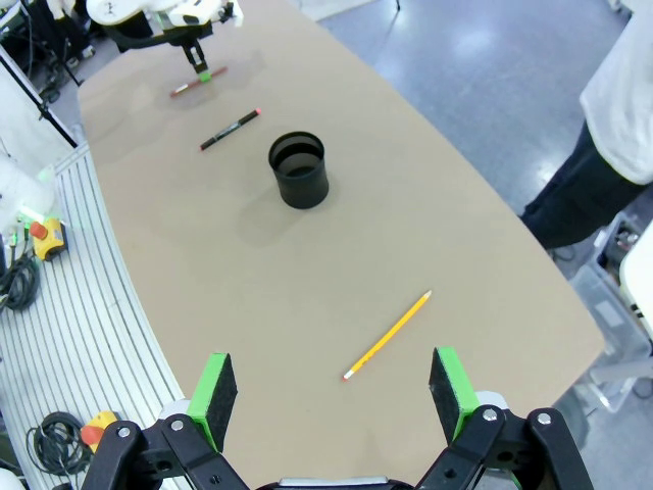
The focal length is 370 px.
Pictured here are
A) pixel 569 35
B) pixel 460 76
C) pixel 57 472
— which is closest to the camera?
pixel 57 472

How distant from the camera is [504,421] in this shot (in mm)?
87

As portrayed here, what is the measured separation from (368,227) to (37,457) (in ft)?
2.97

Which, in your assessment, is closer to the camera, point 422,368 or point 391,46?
point 422,368

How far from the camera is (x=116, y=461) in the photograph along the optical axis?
7.7 centimetres

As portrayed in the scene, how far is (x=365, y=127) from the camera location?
645mm

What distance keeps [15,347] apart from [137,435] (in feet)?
3.20

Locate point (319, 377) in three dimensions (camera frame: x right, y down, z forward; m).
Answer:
(-0.010, 0.174, 0.506)

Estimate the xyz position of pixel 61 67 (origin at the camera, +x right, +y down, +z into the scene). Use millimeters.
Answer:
(-2246, -1581, 2264)

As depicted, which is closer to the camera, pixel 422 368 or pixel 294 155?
pixel 422 368

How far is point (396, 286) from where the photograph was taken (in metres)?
0.54

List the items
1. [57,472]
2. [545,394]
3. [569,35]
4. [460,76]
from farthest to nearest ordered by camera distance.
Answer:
[569,35] → [460,76] → [57,472] → [545,394]

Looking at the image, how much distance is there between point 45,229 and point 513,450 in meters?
0.97

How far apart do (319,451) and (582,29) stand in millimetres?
3386

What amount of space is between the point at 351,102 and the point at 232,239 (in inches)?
13.50

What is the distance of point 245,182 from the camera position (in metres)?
0.62

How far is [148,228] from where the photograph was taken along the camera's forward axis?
61.0 cm

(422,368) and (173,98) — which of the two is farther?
(173,98)

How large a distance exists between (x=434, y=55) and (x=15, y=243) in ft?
7.41

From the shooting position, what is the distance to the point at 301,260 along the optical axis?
568mm

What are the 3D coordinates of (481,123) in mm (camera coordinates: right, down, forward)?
(818, -697, 1764)

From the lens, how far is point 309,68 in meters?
0.71

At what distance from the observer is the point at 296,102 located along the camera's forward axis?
2.225 feet
